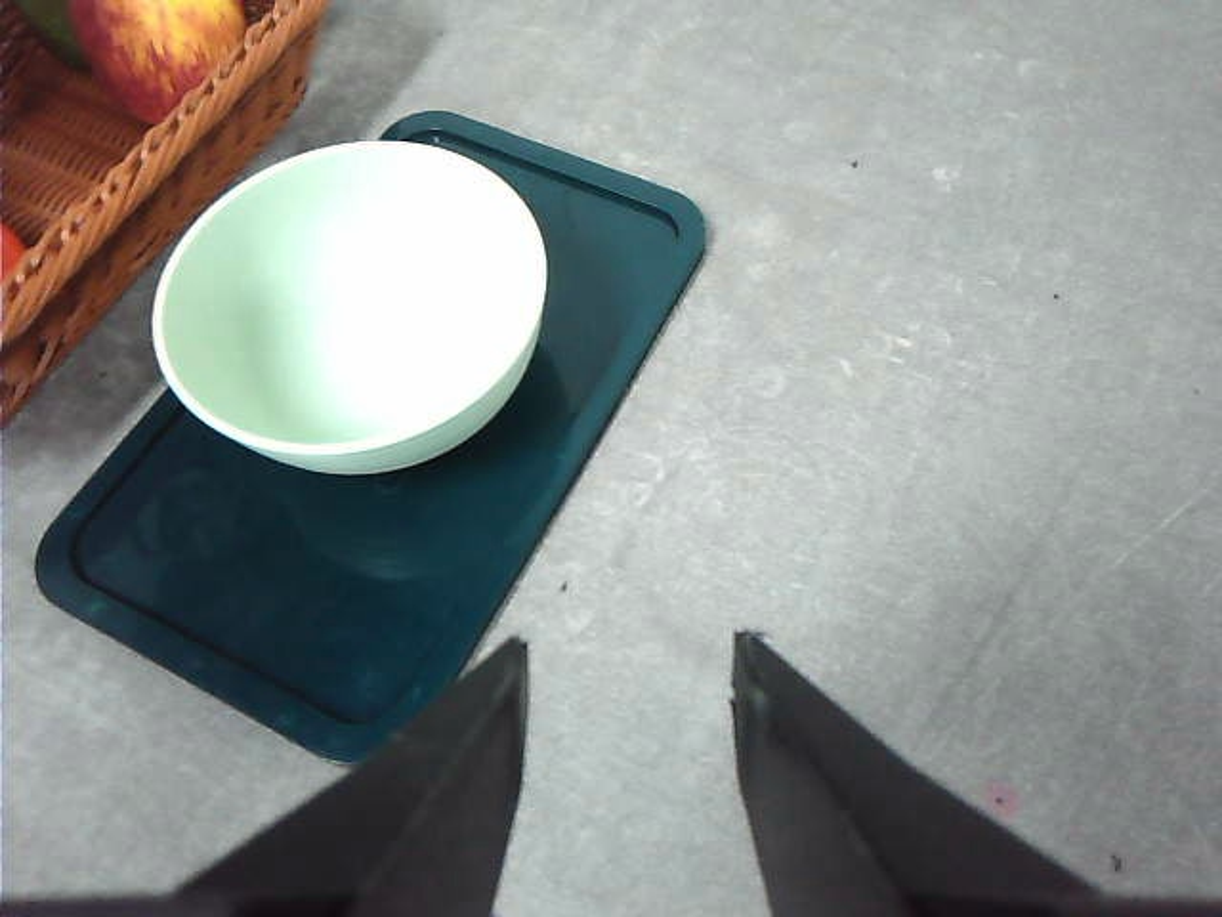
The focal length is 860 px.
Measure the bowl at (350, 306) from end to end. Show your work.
Real size ≈ 13.3 cm
Edges: (155, 307), (541, 307)
Size in the image = 541 − 155 = 386 px
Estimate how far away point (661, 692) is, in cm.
29.5
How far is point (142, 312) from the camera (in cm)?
37.3
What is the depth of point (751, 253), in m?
0.38
